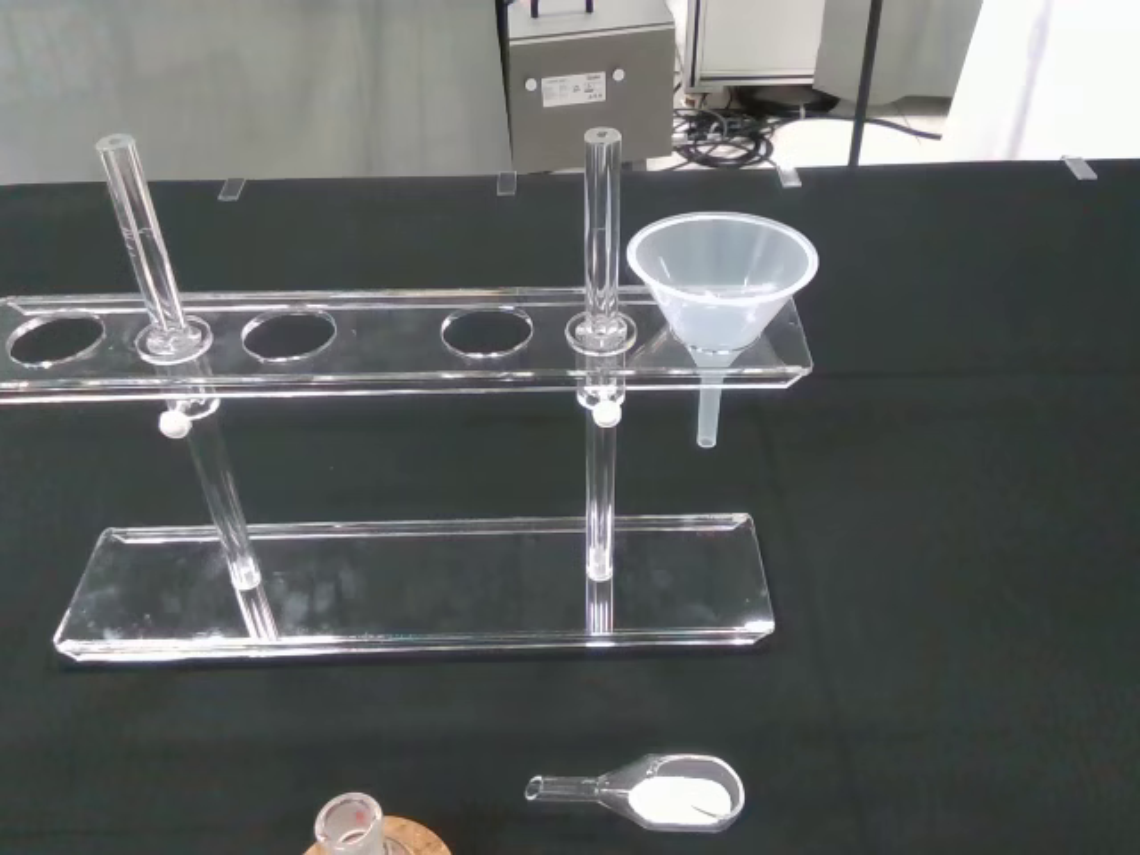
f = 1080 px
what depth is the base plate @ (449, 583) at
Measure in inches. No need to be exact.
The camera is 26 in from the base plate @ (449, 583).
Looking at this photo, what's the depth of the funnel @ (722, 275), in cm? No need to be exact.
55 cm, roughly.
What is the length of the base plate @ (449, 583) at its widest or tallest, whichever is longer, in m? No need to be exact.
Around 0.41 m, longest side.
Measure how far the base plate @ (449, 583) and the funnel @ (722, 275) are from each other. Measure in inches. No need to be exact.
Roughly 10 in in a straight line.
